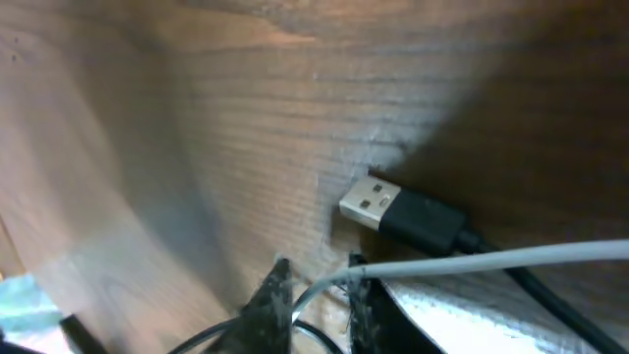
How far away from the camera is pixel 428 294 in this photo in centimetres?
8.9

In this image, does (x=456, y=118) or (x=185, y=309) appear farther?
(x=185, y=309)

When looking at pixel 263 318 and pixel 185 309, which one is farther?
pixel 185 309

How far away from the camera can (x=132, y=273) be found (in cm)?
24.5

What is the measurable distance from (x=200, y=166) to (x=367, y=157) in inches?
3.21

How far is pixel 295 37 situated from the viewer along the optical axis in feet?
0.29

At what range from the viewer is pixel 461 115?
0.227ft

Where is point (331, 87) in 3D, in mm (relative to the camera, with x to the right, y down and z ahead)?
(5, -24, 86)

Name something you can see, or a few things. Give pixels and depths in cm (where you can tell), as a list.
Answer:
- black USB plug (392, 208): 7.9 cm
- white cable (511, 258)

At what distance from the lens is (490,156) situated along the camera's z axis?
68 millimetres

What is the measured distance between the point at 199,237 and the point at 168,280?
67mm

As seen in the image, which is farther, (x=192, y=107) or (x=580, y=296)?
(x=192, y=107)

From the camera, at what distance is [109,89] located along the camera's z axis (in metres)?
0.17

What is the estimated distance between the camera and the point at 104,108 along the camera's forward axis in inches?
7.03

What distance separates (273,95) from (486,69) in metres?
0.06

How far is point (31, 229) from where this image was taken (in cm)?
47.6

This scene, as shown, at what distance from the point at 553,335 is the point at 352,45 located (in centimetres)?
8.2

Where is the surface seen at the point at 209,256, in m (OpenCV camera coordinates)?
(-0.051, 0.040, 0.159)
